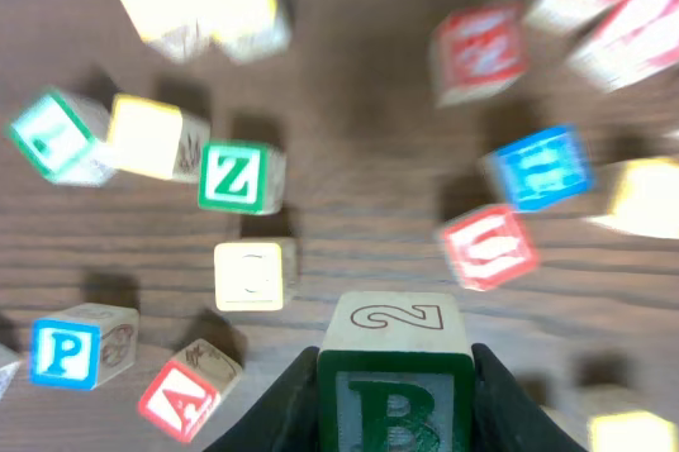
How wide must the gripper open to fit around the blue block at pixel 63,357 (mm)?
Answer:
31 mm
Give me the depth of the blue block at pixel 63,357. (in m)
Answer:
0.186 m
